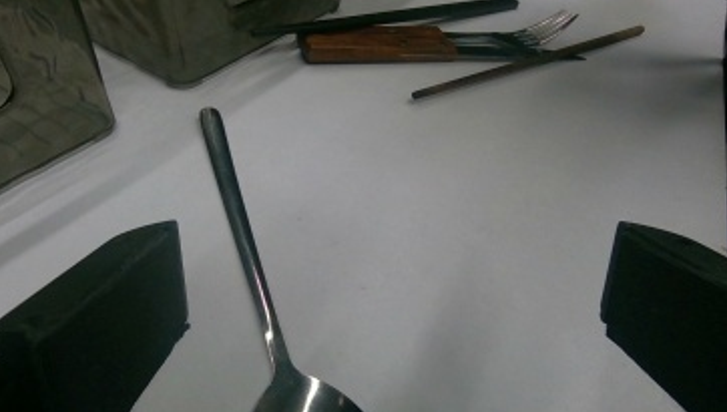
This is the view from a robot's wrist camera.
The distance from the camera to the spot at column 497, row 35 is 12 inches.
The spot at column 17, row 169 has a depth from the camera of 6 inches.
Seen from the camera, of the spot at column 282, row 51 and the spot at column 107, row 165 the further one is the spot at column 282, row 51.
The distance separating the spot at column 336, row 177 and the spot at column 679, row 286 is roughly 6 inches.
In camera coordinates, the spot at column 679, row 286 has a depth of 3 inches.
Given the spot at column 380, row 280 and the spot at column 336, row 177, the farther one from the lens is the spot at column 336, row 177.
The distance separating the spot at column 380, row 280 and the spot at column 282, row 51 is roughly 7 inches.
